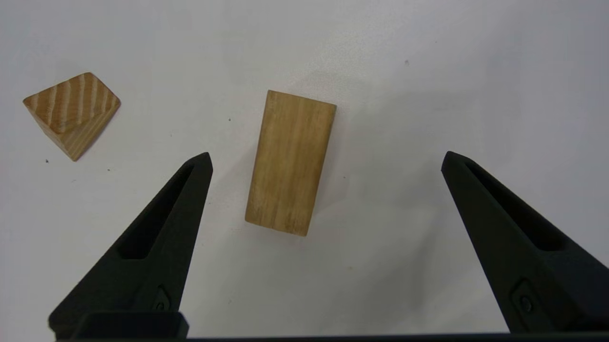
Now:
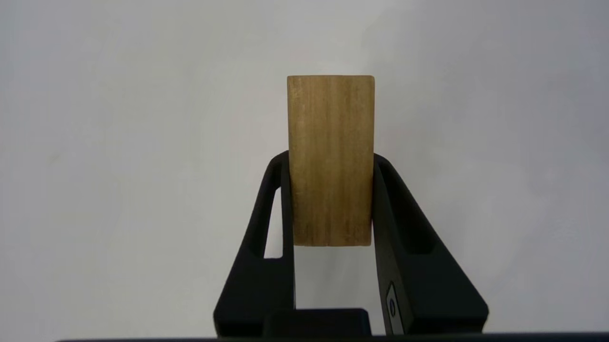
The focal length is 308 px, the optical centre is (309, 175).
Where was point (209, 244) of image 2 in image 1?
out of view
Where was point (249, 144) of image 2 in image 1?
out of view
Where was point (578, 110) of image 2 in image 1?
out of view
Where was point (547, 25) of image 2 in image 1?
out of view
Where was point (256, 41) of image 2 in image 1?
out of view
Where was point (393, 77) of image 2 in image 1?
out of view
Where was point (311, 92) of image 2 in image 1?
moved
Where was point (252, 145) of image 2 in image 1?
out of view
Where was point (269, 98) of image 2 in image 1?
out of view
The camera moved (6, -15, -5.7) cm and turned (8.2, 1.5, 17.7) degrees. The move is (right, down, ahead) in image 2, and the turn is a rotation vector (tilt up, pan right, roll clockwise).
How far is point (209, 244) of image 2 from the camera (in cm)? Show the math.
In image 1: out of view, so can't triangulate
Depth by eye ≈ 20.9 cm
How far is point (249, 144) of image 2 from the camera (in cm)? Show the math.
In image 1: out of view, so can't triangulate
Depth by eye ≈ 20.4 cm
